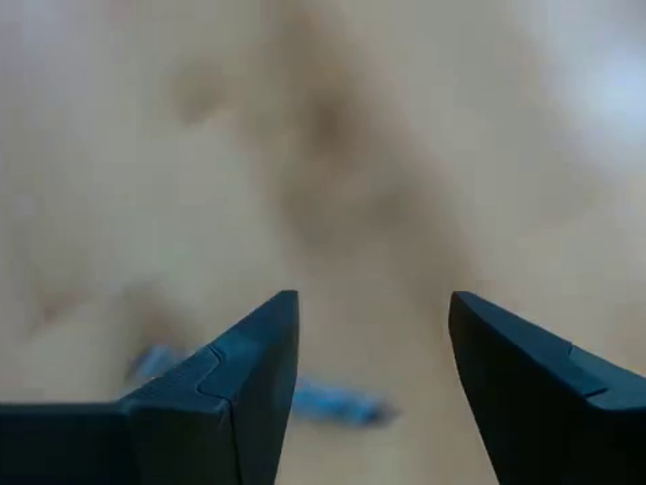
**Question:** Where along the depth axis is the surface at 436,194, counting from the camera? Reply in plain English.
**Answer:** Relative to the camera, the surface at 436,194 sits at a depth of 16.8 centimetres.

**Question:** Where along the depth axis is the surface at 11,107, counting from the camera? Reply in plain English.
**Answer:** Relative to the camera, the surface at 11,107 sits at a depth of 15.3 centimetres.

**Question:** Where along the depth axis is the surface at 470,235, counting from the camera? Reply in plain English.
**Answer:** Relative to the camera, the surface at 470,235 sits at a depth of 16.8 centimetres.

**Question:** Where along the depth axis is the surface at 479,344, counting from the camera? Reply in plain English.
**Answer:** Relative to the camera, the surface at 479,344 sits at a depth of 8.8 centimetres.

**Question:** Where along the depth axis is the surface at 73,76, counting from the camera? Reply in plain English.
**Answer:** Relative to the camera, the surface at 73,76 sits at a depth of 15.7 centimetres.

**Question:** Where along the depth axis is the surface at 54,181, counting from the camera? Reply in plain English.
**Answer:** Relative to the camera, the surface at 54,181 sits at a depth of 15.3 centimetres.

